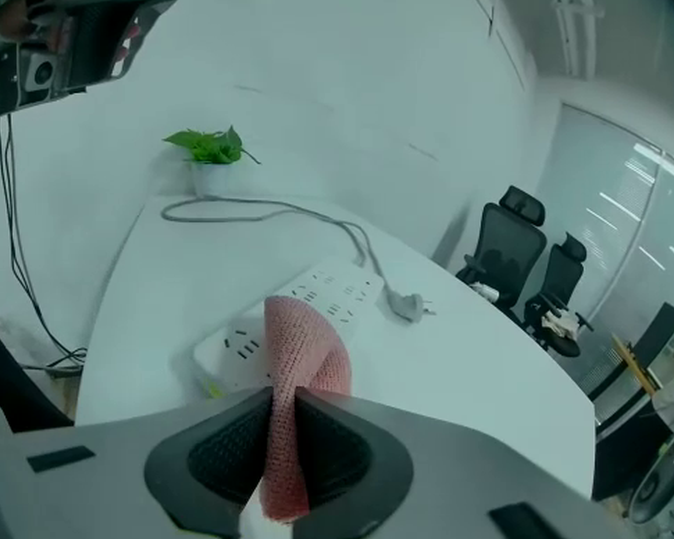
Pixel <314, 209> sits 24.7 inches from the camera.
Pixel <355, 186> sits 33.3 inches from the camera.
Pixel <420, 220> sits 49.8 inches from the camera.
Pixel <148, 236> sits 9.8 inches from the camera.
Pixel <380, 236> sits 22.0 inches from the camera.
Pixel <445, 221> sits 57.7 inches from the camera.
